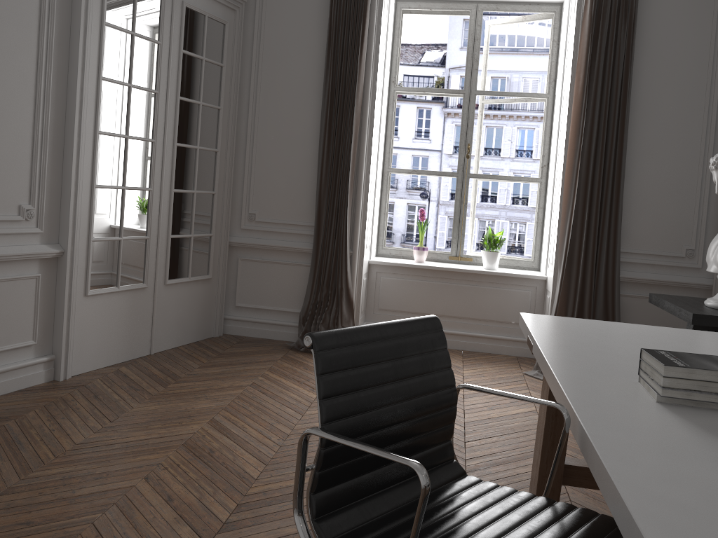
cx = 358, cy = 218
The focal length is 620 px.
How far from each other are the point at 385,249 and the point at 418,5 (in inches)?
86.5

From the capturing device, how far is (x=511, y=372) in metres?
4.64

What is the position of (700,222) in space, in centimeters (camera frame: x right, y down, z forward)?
(253, 3, 459)

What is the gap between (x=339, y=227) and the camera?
4.90 meters

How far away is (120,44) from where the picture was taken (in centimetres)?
392

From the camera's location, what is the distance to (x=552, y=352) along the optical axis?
6.98 feet

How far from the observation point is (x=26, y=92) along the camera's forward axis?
342 centimetres

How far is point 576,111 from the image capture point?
460 centimetres

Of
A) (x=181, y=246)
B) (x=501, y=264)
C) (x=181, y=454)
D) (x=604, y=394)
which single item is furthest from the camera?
(x=501, y=264)

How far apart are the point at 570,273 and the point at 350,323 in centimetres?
172

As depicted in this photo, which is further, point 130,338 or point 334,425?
point 130,338

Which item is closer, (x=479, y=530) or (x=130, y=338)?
(x=479, y=530)

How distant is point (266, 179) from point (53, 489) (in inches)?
120

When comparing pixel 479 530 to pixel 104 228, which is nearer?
pixel 479 530

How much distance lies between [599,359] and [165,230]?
3.23m

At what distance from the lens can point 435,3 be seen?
550cm

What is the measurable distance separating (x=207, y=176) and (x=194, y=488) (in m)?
2.74

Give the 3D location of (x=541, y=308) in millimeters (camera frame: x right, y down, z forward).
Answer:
(1511, 744, 5126)

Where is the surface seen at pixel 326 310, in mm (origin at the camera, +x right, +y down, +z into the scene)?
(-257, 725, 4881)

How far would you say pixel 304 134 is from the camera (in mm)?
5047

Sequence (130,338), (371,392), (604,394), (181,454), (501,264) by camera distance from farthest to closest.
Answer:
(501,264) > (130,338) > (181,454) > (604,394) > (371,392)

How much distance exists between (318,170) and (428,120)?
375 cm

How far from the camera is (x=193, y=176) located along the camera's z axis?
4.65 m
